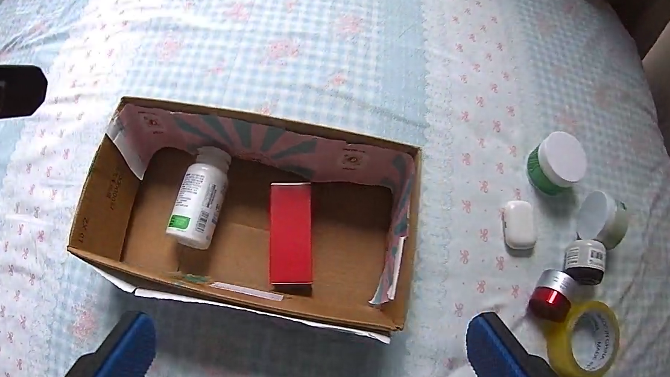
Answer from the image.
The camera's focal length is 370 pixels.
Which of the cardboard box @ (362,226) or the white jar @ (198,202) would be the wrong answer to 'which is bigger in real life?'
Return JSON. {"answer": "the white jar"}
Suppose a toy car drives from the white jar straight to the photo's left side. Does it have to cross the middle of the photo? Return JSON. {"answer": "no"}
In a smallest-to-largest lineup, would putting the white jar before the cardboard box @ (362,226) be a mistake? Return JSON. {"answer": "no"}
